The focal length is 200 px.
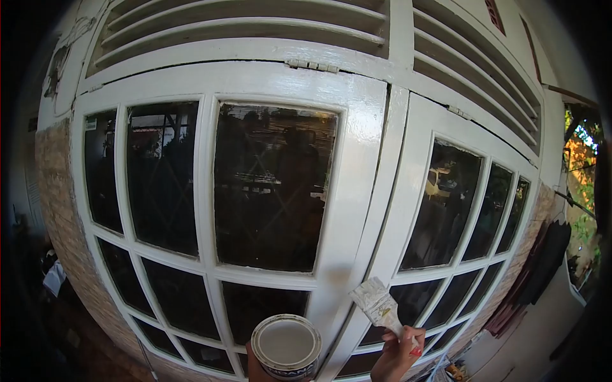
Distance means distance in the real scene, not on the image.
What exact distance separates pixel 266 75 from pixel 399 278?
520mm

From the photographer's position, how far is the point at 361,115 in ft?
1.023

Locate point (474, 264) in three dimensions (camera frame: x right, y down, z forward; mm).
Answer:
(572, 263, 463)

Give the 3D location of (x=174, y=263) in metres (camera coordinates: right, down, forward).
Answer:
(-0.313, 0.172, 0.349)

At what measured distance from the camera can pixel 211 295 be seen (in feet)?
1.244

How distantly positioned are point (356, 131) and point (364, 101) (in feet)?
0.184

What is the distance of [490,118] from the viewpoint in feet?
1.110

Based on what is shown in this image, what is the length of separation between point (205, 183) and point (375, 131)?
0.315m

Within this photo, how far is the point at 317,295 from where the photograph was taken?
1.305ft

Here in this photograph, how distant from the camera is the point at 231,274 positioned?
1.193ft

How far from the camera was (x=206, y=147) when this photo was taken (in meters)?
0.299

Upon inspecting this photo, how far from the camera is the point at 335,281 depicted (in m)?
0.395

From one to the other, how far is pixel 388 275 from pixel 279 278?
25.4 centimetres

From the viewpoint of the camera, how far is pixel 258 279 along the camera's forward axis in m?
0.371

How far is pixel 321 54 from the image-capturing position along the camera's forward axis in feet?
0.922

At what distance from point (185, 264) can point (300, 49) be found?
0.497 meters

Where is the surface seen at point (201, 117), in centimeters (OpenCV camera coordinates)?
(-18.9, -12.4, 28.5)

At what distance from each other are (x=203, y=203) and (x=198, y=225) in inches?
1.94
